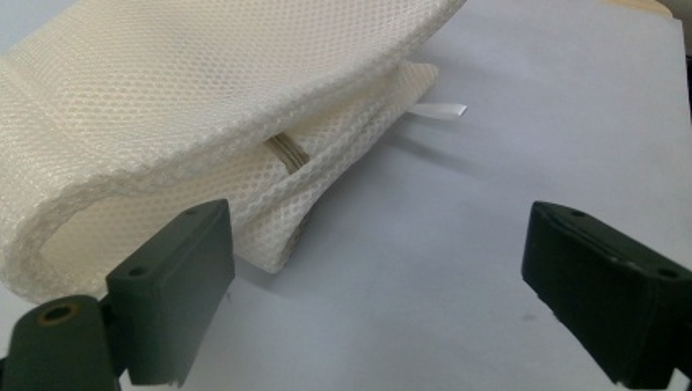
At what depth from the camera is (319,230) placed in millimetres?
187

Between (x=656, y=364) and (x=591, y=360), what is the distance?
113 mm

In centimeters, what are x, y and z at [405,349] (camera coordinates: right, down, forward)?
(2.6, 6.8, 15.5)

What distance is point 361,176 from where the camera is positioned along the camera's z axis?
204 millimetres

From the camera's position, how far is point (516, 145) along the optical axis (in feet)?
0.706

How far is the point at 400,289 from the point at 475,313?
0.116ft

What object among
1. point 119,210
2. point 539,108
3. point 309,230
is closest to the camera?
point 119,210

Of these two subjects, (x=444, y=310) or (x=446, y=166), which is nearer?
(x=444, y=310)

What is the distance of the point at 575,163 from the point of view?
20.8 cm

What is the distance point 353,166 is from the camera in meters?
0.207

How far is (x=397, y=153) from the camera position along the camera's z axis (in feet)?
0.697

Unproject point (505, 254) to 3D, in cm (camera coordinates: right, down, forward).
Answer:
(8.0, 3.0, 17.7)

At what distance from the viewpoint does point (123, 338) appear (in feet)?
0.211

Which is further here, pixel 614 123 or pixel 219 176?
pixel 614 123

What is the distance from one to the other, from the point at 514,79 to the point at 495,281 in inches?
5.94

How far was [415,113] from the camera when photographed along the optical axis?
22.8 centimetres

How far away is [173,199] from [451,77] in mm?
194

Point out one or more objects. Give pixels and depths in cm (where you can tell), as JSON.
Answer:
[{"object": "cloth", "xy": [203, 114]}, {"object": "small white tag", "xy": [439, 108], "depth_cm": 22.7}]
